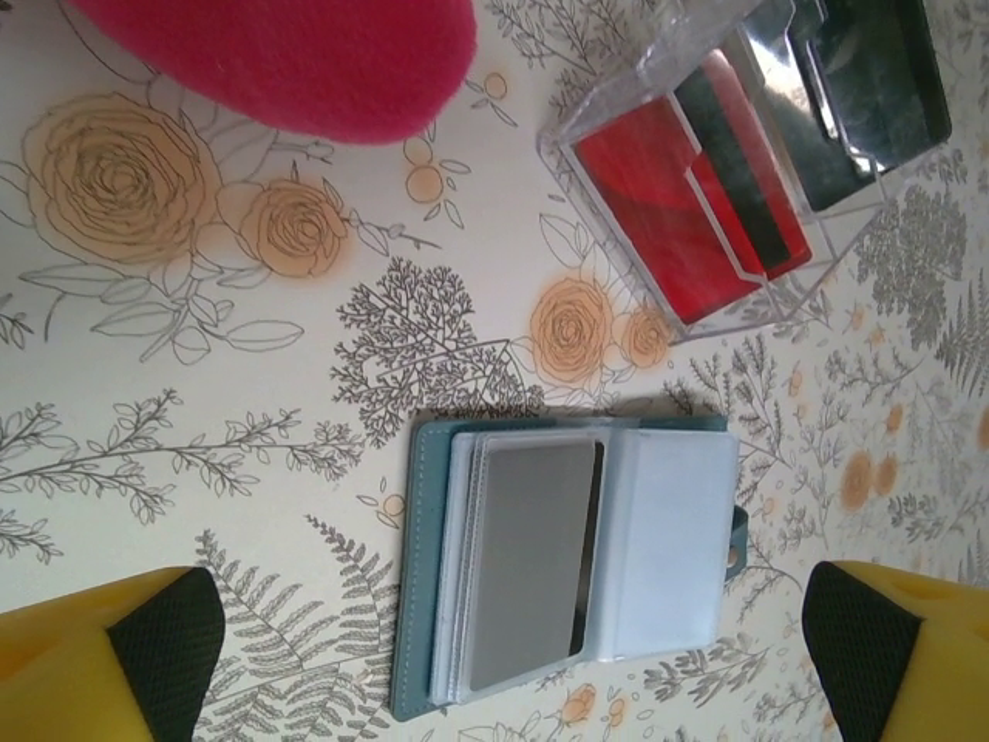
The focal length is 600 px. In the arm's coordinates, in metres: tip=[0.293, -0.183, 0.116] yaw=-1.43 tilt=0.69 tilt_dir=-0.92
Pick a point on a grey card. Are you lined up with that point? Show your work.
Grey card: pixel (530, 565)
Where the gripper would land if lowered straight down: (306, 454)
Error right in the picture ≈ 0.075 m
Error up in the picture ≈ -0.052 m
Picture right, in the arm's axes = (cos(yaw), sin(yaw)) = (cos(-1.43), sin(-1.43)) = (0.140, -0.990)
Picture up, in the arm's axes = (-sin(yaw), cos(yaw)) = (0.990, 0.140)
Move = error right × picture right + error up × picture up = 0.075 × (0.140, -0.990) + (-0.052) × (0.990, 0.140) = (-0.041, -0.082) m
Target = tip + move = (0.293, -0.183) + (-0.041, -0.082) = (0.252, -0.265) m
Distance to move = √((-0.041)² + (-0.082)²) = 0.092 m
Lined up (within 0.02 m)? 0.092 ≥ 0.02, so no
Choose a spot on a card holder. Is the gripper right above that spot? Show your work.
Card holder: pixel (572, 565)
Where the gripper would land if lowered straight down: (306, 454)
Error right in the picture ≈ 0.095 m
Error up in the picture ≈ -0.058 m
Picture right, in the arm's axes = (cos(yaw), sin(yaw)) = (cos(-1.43), sin(-1.43)) = (0.140, -0.990)
Picture up, in the arm's axes = (-sin(yaw), cos(yaw)) = (0.990, 0.140)
Move = error right × picture right + error up × picture up = 0.095 × (0.140, -0.990) + (-0.058) × (0.990, 0.140) = (-0.044, -0.102) m
Target = tip + move = (0.293, -0.183) + (-0.044, -0.102) = (0.249, -0.285) m
Distance to move = √((-0.044)² + (-0.102)²) = 0.111 m
Lined up (within 0.02 m)? 0.111 ≥ 0.02, so no
